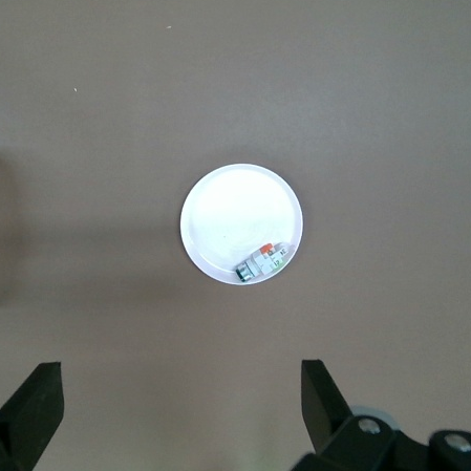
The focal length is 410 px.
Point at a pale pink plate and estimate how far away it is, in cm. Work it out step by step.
Location: (233, 204)
Endpoints: (187, 251), (296, 197)
Size in the image = sqrt((296 - 187)**2 + (251 - 197)**2) = 122 px
Real size ~ 18.5 cm
Depth = focal length * real size / size in the image = 410 * 18.5 / 122 = 62.2 cm
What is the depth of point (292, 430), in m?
0.676
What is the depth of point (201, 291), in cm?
64.7
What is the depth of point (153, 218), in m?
0.633
